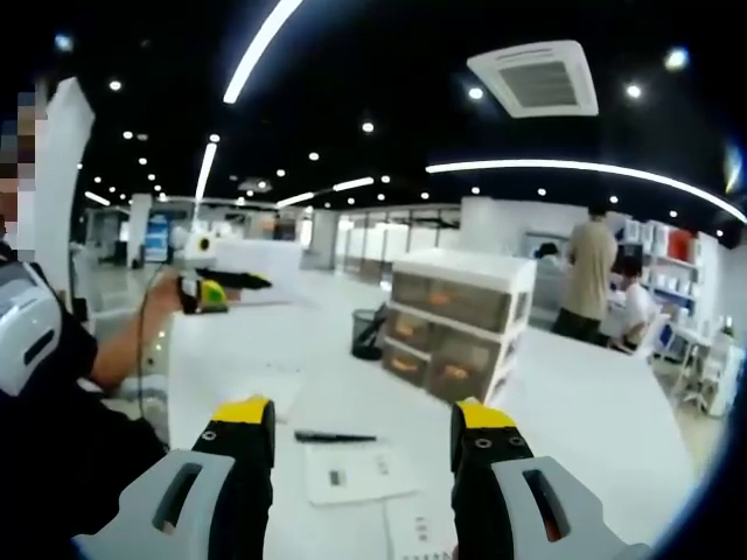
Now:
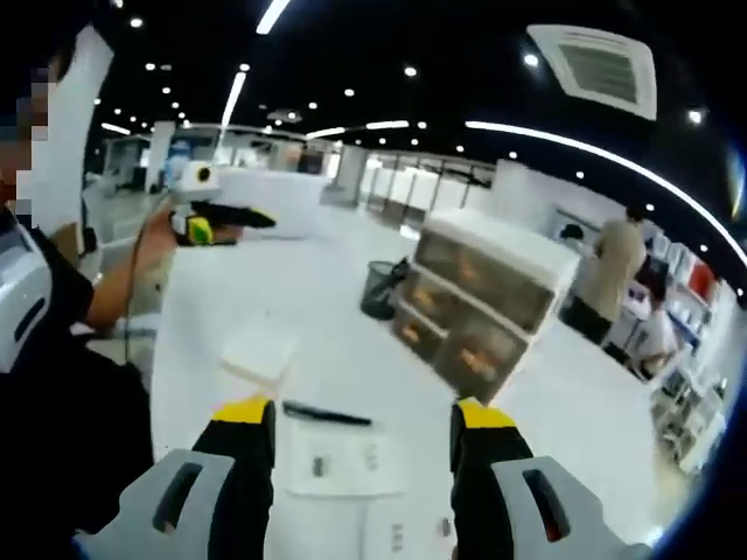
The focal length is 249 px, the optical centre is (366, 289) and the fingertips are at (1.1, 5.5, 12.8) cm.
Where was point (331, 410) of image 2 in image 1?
[339, 433]
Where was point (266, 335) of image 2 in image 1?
[271, 382]
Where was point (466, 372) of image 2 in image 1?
[454, 387]
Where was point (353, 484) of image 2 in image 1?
[368, 489]
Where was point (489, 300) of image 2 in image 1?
[460, 317]
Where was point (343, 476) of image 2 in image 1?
[358, 483]
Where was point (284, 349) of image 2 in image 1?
[288, 392]
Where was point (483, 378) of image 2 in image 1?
[470, 387]
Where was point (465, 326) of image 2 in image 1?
[444, 345]
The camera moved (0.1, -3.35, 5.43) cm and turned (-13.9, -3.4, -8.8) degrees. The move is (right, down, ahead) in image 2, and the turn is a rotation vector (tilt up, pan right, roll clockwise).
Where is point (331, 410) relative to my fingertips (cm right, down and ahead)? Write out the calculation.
Match in image 1: (339, 433)
Lens distortion: too large to triangulate
Depth by eye ≈ 26.5 cm
Right of the camera ≈ -4.2 cm
Down from the camera ≈ 14.3 cm
From the fingertips = (right, down, depth) - fingertips = (-4.2, 14.3, 26.5) - (1.1, 5.5, 12.8) = (-5.3, 8.8, 13.7) cm
Between the fingers? no
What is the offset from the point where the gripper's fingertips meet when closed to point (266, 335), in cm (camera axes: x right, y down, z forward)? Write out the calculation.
Match in image 1: (271, 382)
Lens distortion: too large to triangulate
Depth by eye ≈ 34.4 cm
Right of the camera ≈ -14.9 cm
Down from the camera ≈ 6.9 cm
From the fingertips = (right, down, depth) - fingertips = (-14.9, 6.9, 34.4) - (1.1, 5.5, 12.8) = (-16.0, 1.4, 21.6) cm
Between the fingers? no
